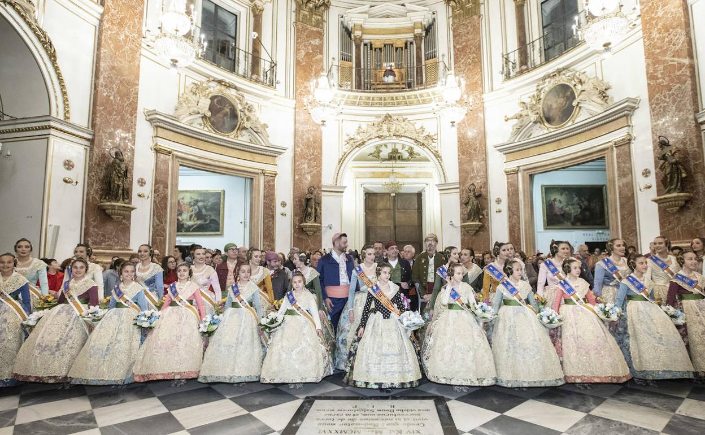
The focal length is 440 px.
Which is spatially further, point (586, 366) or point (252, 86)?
point (252, 86)

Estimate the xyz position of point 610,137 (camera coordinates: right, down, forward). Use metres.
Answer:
(5.38, -1.67, 9.16)

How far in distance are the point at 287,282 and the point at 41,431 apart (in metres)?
2.89

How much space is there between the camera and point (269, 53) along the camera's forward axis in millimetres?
12141

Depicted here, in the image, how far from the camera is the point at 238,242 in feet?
42.3

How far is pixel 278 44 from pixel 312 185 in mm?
4048

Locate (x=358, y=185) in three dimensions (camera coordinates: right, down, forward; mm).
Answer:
(214, -1170, 15820)

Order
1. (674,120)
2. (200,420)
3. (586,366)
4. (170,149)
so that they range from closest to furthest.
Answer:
(200,420) → (586,366) → (674,120) → (170,149)

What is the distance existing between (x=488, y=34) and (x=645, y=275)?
882 centimetres

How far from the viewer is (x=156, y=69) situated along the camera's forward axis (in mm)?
9750

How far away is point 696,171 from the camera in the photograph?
7.51 meters

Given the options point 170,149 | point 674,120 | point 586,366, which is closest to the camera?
point 586,366

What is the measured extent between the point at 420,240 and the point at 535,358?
36.6ft

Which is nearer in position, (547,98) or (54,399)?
(54,399)

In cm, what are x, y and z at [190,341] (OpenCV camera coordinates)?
(-171, 131, 463)

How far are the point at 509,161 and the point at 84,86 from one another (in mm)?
9598

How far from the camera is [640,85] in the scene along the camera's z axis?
8.59 meters

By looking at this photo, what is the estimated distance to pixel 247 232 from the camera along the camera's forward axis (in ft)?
39.5

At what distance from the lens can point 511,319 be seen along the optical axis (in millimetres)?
4434

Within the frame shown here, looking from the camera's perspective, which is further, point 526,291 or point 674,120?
point 674,120

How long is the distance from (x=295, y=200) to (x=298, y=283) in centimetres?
738

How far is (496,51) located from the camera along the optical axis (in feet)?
38.7

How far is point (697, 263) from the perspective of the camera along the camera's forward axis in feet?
15.6
